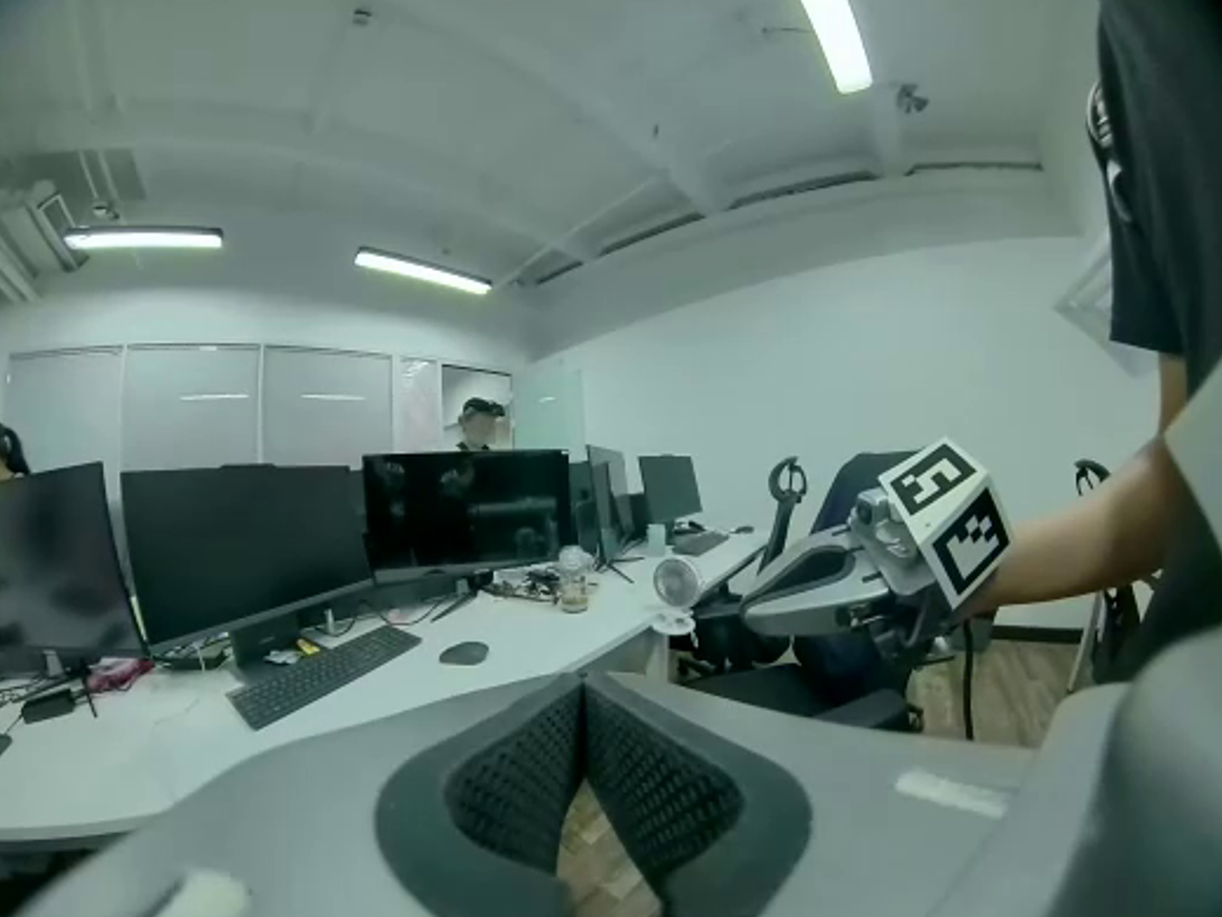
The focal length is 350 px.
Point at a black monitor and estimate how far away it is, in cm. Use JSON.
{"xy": [454, 511], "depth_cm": 98.6}
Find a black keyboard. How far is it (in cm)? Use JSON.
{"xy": [287, 690], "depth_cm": 49.8}
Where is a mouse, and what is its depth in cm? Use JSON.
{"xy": [464, 652], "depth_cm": 71.7}
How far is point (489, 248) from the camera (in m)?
3.280
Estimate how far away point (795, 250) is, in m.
2.389
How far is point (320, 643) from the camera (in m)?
0.734
